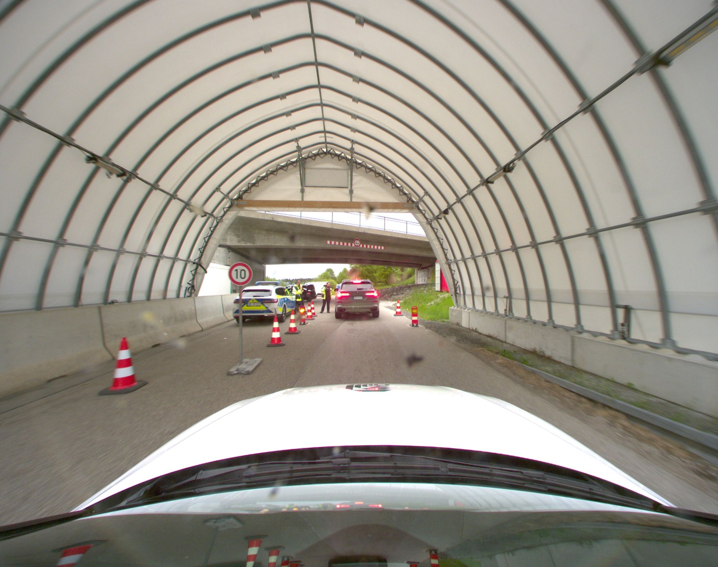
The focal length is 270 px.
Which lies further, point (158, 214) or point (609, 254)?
point (158, 214)

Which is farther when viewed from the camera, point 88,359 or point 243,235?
point 243,235

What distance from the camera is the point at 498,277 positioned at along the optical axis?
25.7ft

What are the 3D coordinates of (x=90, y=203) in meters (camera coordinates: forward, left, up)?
(5.50, 5.61, 1.58)

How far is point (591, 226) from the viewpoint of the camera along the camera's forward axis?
14.7 ft

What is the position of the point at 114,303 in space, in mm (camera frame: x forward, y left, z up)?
(6892, 6408, -558)

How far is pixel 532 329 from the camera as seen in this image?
613 centimetres

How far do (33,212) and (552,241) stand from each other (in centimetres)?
952

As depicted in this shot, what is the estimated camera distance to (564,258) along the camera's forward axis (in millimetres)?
5310

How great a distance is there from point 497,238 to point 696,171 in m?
4.17

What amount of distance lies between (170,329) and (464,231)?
30.4 ft

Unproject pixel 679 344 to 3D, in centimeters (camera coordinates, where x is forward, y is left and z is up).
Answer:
(393, -461, -91)

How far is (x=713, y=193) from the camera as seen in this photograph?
3088 mm

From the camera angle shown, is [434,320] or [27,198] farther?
[434,320]

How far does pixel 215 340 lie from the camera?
7.42 metres

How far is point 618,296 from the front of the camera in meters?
4.50

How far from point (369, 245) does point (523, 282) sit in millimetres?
18667

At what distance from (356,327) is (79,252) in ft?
23.5

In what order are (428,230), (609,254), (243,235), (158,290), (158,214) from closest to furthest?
(609,254) → (158,214) → (158,290) → (428,230) → (243,235)

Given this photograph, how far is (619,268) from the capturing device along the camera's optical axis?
4370 millimetres

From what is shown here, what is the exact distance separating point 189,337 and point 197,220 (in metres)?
3.88

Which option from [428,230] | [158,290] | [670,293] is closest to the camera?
[670,293]

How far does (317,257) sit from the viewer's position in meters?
28.5
